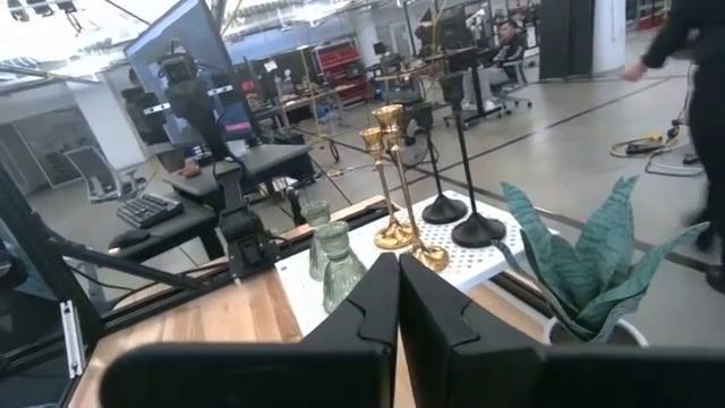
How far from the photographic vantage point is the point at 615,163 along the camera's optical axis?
2910 millimetres

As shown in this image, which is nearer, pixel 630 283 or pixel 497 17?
pixel 630 283

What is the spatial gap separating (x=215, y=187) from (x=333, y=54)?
15.502 ft

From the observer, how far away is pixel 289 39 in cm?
519.8

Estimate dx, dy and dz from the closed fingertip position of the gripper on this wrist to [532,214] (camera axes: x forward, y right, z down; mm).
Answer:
(289, 172, -10)

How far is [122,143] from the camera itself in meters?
4.428

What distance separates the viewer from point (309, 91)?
5.306m

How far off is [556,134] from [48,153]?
5.671 metres

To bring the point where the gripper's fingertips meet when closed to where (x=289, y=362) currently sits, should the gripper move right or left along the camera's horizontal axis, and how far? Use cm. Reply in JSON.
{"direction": "left", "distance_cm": 1.8}

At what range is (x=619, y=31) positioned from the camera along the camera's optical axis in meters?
5.130

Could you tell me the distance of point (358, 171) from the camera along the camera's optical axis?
4397 millimetres

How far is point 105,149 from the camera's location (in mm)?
4369

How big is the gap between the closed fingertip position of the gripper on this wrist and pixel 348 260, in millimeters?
299

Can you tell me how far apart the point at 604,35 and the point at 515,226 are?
6122mm

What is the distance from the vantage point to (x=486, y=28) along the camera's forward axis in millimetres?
4902

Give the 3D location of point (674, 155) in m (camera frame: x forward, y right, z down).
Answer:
(2.786, 2.362, -0.387)

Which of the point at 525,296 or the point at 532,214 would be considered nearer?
the point at 532,214

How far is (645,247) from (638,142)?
1.642 metres

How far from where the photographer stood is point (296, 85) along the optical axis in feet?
17.539

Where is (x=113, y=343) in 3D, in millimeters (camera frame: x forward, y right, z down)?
(757, -516, 283)

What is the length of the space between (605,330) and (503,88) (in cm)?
540.6

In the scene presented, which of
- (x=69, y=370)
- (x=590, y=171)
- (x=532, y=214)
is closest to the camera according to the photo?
(x=532, y=214)

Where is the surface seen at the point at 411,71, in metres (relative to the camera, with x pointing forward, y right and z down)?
(5.093, 0.663, -1.858)

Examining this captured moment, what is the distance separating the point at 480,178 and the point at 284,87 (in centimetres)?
323.2

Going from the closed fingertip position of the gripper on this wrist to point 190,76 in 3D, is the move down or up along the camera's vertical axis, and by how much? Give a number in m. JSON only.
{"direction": "up", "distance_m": 0.286}

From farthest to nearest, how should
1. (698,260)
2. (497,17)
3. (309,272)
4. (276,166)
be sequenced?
(497,17) → (698,260) → (276,166) → (309,272)
